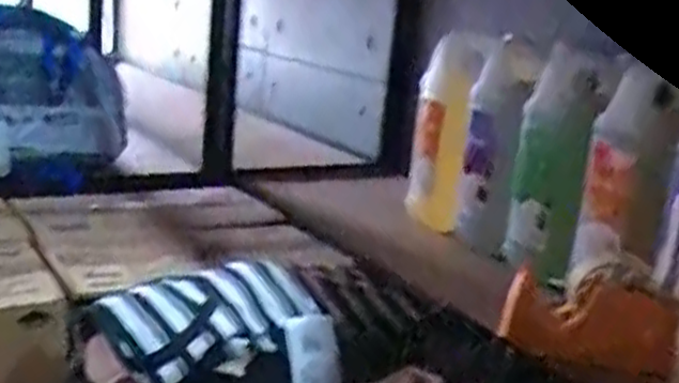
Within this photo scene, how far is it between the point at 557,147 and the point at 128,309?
627 millimetres

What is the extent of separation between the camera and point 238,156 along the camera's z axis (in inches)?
65.87

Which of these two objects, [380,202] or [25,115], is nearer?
[25,115]

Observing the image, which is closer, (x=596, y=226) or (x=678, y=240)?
(x=678, y=240)

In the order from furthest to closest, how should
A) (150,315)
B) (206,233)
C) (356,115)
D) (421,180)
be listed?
(356,115), (421,180), (206,233), (150,315)

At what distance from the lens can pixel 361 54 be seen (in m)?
1.911

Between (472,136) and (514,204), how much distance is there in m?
0.171

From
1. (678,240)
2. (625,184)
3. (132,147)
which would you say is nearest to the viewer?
(678,240)

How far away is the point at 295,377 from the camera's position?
0.797 metres

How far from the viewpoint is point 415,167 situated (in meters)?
1.412

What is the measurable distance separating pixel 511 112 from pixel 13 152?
854mm

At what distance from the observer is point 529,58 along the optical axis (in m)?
1.181

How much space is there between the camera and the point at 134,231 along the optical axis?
48.99 inches

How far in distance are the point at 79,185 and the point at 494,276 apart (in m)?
0.821

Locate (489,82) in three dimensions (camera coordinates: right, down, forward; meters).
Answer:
(0.229, -0.166, 1.252)

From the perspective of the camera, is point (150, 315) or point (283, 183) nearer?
point (150, 315)

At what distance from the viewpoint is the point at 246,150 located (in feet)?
5.520

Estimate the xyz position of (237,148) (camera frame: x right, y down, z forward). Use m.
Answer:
(-0.212, -0.090, 1.683)

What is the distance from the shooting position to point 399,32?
1.828m

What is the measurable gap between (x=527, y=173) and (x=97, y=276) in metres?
0.610

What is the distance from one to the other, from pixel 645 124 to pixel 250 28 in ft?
4.861

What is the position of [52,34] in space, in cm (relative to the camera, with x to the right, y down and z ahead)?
(-52.8, -28.9, 147.7)

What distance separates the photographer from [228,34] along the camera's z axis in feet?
5.035
